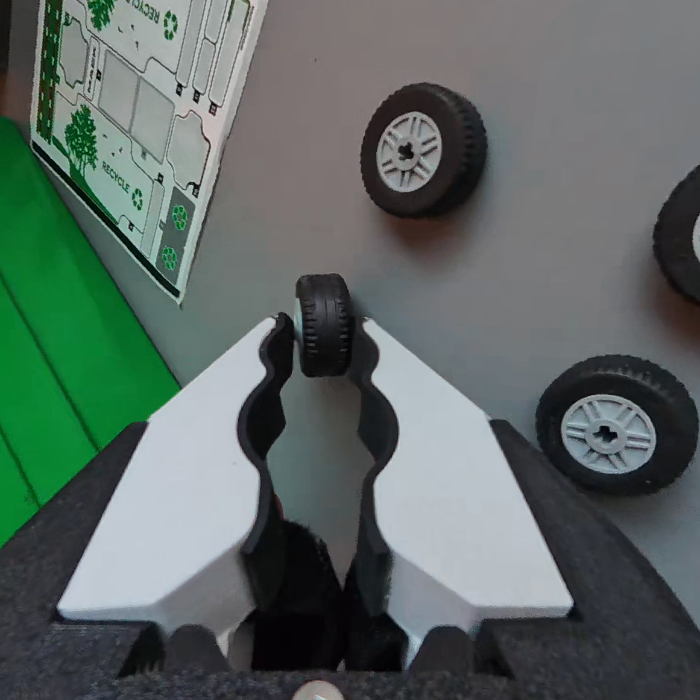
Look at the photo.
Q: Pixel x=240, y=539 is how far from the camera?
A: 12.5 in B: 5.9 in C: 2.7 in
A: C
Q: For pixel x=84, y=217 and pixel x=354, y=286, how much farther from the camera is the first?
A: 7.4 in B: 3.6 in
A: B
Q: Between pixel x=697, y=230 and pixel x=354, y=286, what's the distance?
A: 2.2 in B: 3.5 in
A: B
